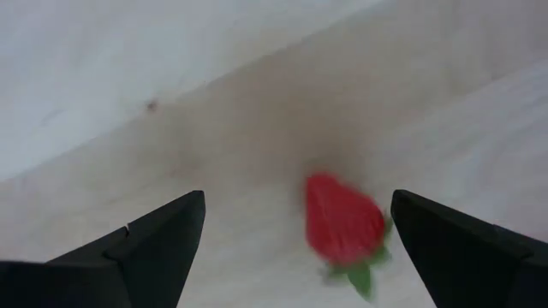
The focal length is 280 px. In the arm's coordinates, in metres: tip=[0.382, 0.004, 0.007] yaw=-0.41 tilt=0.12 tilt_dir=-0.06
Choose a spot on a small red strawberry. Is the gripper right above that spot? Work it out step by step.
Small red strawberry: at (343, 226)
Where the gripper would land: (295, 188)
Gap right in the picture ≈ 0.014 m
Gap up in the picture ≈ -0.006 m
Picture right, in the arm's axes = (cos(yaw), sin(yaw)) = (cos(-0.41), sin(-0.41)) = (0.917, -0.399)
Picture up, in the arm's axes = (-sin(yaw), cos(yaw)) = (0.399, 0.917)
Move = gap right × picture right + gap up × picture up = 0.014 × (0.917, -0.399) + (-0.006) × (0.399, 0.917) = (0.010, -0.011) m
New position = tip + move = (0.382, 0.004) + (0.010, -0.011) = (0.392, -0.007) m
Length of the move = √(0.010² + (-0.011)²) = 0.015 m
Lined up (within 0.02 m)? 0.015 < 0.02, so yes
